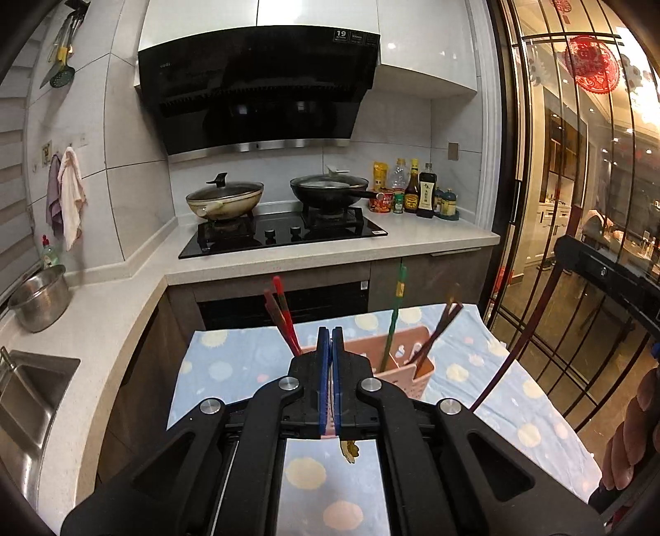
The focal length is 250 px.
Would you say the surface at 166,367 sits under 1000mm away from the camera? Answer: Yep
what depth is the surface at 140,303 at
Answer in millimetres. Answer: Maybe 514mm.
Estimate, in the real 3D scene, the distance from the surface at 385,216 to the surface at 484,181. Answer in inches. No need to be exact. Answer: Roughly 20in.
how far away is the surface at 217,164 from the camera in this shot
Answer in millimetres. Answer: The depth is 1075mm.
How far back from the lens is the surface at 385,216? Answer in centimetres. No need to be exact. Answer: Estimated at 116cm.
